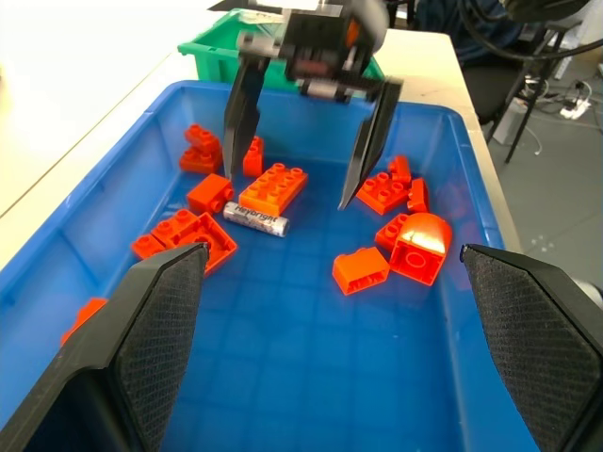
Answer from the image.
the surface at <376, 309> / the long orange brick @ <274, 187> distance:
11.1cm.
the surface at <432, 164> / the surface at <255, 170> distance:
13.9cm.
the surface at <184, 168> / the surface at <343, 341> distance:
18.9cm.
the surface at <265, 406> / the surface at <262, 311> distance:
5.2cm.
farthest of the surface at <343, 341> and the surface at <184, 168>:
The surface at <184, 168>.
